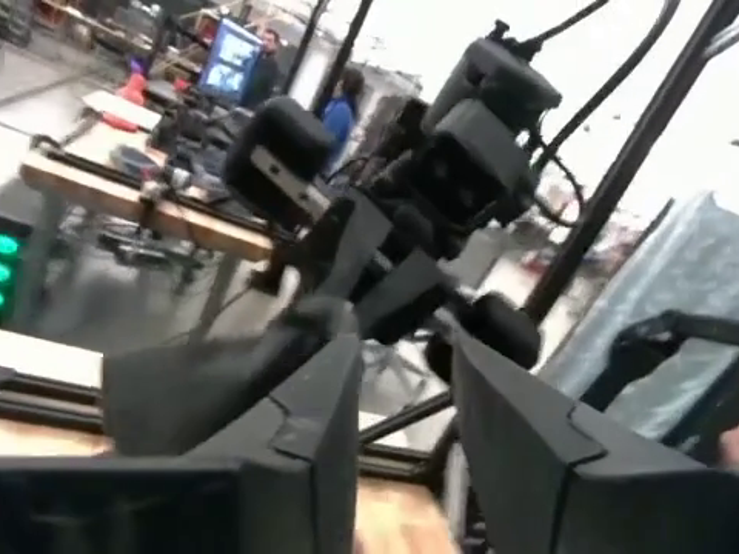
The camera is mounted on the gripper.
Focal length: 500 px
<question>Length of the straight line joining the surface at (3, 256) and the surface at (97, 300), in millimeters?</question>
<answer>475 mm</answer>
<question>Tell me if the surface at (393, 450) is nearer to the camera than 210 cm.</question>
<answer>yes</answer>
